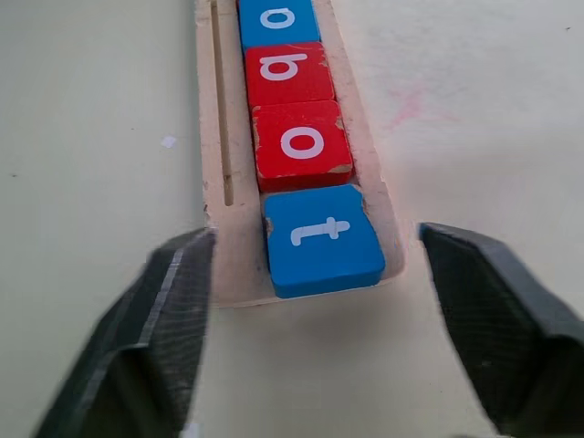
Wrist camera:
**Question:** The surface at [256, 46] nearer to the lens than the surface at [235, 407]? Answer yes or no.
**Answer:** no

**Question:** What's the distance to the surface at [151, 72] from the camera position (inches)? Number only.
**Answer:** 6.1

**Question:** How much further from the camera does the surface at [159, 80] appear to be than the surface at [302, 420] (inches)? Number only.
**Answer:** 2.3

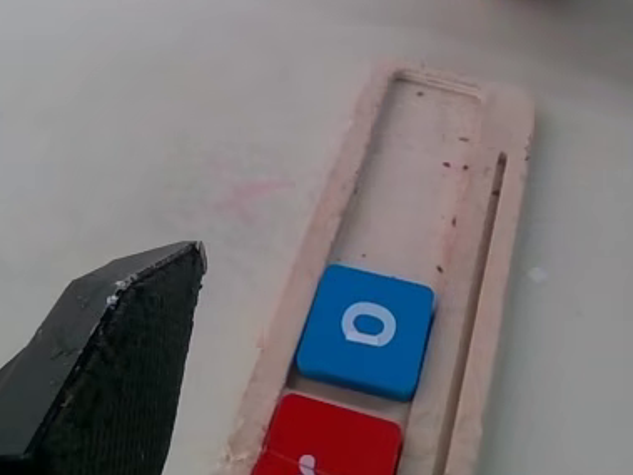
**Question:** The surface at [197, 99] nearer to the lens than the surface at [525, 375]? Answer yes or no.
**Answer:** no

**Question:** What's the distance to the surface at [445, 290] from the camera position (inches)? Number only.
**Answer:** 7.4

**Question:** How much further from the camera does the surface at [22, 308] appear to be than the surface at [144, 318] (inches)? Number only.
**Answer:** 4.4

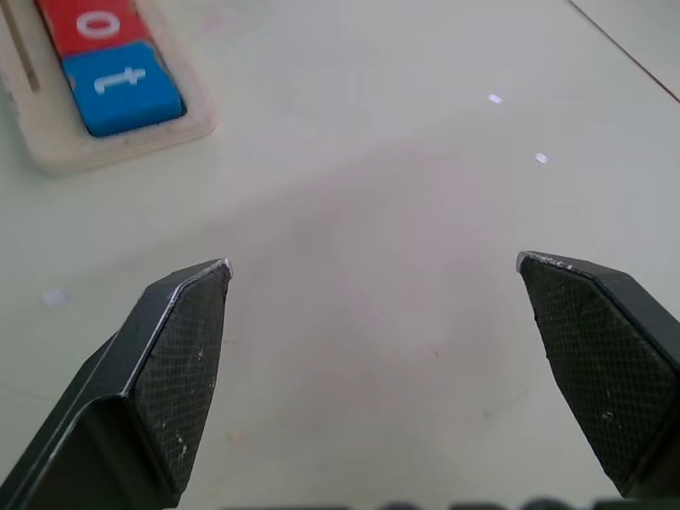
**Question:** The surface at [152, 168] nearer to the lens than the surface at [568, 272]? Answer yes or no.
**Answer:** no

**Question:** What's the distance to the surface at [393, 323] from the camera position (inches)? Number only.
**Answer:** 5.3

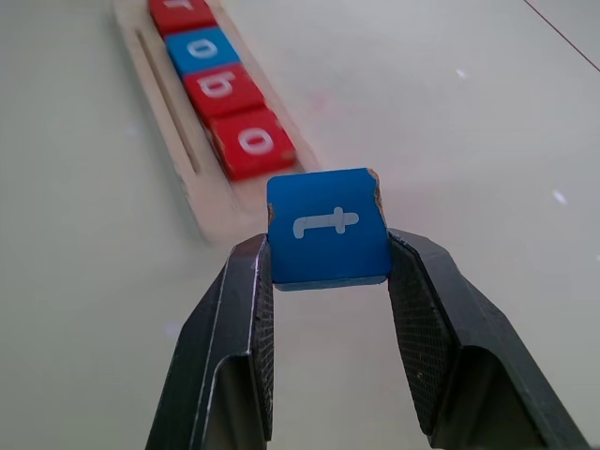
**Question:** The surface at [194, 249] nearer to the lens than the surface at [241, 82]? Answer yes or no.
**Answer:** yes

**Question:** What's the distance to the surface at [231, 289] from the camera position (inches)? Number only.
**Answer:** 2.8

